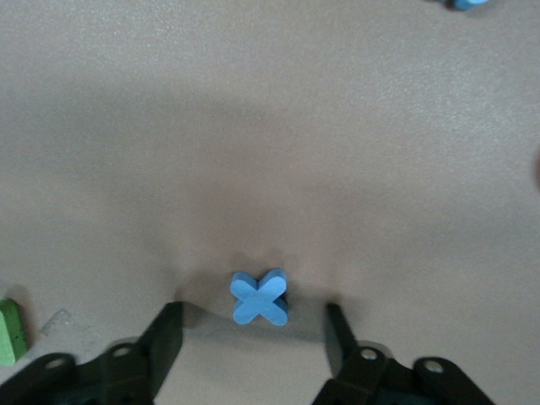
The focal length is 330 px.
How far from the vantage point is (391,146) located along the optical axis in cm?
12.6

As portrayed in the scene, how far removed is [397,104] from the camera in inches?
4.80

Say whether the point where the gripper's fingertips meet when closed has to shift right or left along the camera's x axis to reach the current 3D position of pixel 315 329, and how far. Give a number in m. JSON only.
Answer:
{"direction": "right", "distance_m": 0.030}

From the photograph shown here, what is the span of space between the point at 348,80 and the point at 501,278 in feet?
0.347

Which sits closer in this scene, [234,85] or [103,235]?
[234,85]

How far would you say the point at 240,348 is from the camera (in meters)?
0.156

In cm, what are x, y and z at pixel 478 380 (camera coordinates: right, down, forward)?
(9.8, 8.3, 15.3)

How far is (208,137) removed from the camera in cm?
12.9

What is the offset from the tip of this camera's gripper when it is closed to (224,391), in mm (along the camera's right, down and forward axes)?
(-14, 31, -1)

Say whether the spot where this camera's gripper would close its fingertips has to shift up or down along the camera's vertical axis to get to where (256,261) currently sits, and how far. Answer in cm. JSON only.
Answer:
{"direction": "up", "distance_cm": 3.8}

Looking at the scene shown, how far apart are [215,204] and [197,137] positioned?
28 millimetres

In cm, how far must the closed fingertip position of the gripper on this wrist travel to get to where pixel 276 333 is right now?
1.7

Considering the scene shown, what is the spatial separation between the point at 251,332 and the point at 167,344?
0.038m

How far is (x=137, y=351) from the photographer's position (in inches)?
4.45

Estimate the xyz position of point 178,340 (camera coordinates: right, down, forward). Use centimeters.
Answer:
(-4.4, 6.2, 15.1)

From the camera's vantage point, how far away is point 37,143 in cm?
13.3

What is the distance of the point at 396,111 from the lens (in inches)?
4.83

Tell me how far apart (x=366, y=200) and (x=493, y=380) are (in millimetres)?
109

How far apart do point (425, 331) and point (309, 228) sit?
73mm

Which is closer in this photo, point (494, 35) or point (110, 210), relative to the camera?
point (494, 35)

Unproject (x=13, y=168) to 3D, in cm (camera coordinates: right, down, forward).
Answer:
(-11.0, -1.6, 13.7)

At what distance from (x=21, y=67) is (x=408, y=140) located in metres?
0.152

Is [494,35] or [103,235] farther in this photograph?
[103,235]

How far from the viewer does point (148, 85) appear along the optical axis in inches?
4.92

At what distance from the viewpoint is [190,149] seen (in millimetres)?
131
